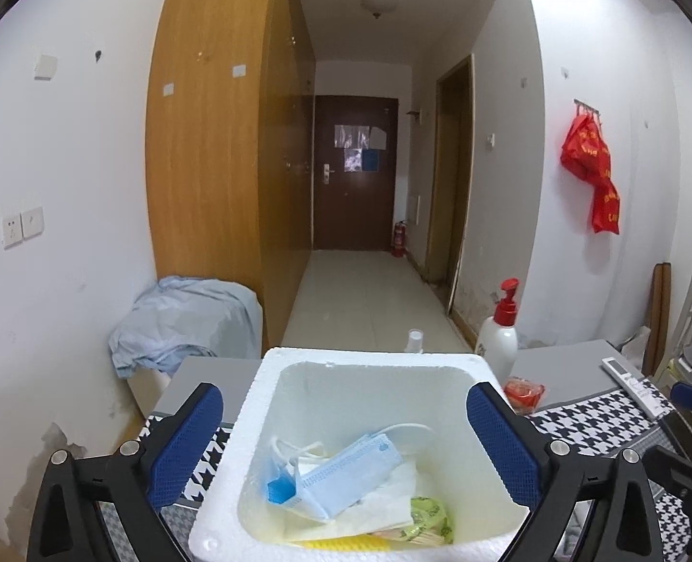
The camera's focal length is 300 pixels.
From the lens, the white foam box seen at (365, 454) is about 0.222 m away.
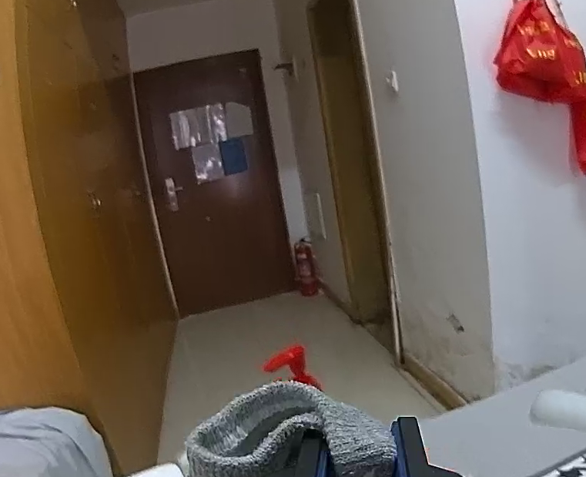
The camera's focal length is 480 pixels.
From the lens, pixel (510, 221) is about 1.345 m away.
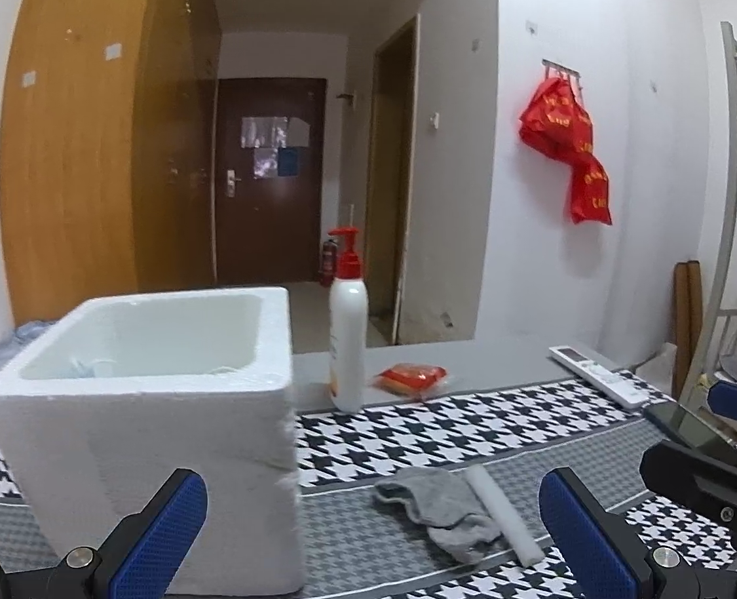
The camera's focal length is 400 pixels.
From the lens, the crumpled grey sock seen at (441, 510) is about 0.280 m away.
